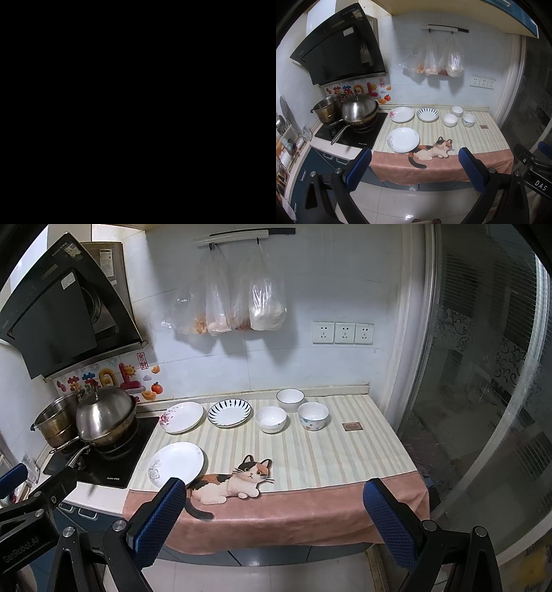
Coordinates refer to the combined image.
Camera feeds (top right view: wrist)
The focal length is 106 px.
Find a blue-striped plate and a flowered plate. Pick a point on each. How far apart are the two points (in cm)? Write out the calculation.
Blue-striped plate: at (427, 115), depth ≈ 86.6 cm
Flowered plate: at (402, 114), depth ≈ 88.6 cm
Gap across the image ≈ 20.7 cm
Depth gap = 88.6 − 86.6 = 2.0 cm
Total distance = √(gap across the image² + depth gap²) = √(20.7² + 2.0²) = 20.8 cm
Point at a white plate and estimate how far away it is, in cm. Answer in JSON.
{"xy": [403, 140], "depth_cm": 66.6}
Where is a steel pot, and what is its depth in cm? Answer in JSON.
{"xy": [327, 110], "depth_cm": 62.8}
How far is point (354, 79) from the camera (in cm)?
71.1
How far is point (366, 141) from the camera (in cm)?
65.2
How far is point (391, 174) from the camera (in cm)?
55.1
